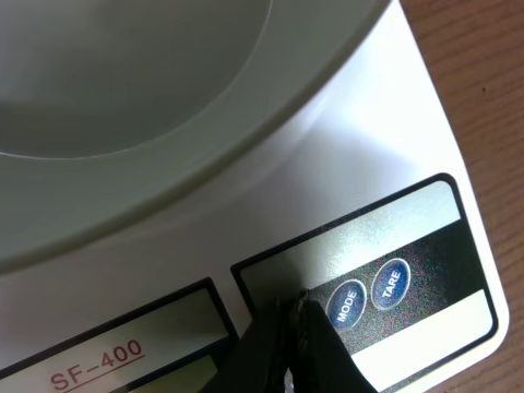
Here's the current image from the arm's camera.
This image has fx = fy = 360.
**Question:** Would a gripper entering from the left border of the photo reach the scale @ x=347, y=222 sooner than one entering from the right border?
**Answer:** no

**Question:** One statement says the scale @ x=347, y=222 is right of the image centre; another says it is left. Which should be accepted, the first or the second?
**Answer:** the first

